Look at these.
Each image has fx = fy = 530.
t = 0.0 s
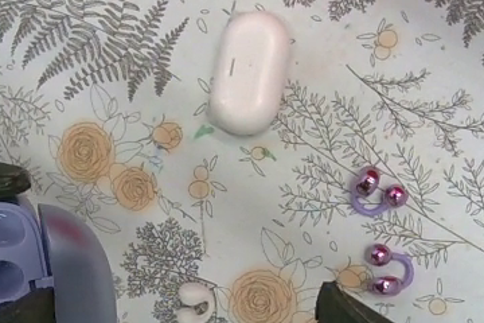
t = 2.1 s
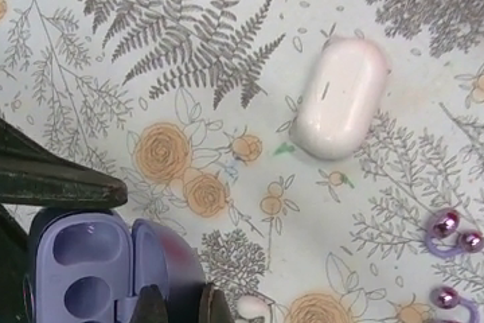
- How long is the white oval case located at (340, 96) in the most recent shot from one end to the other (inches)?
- 3 inches
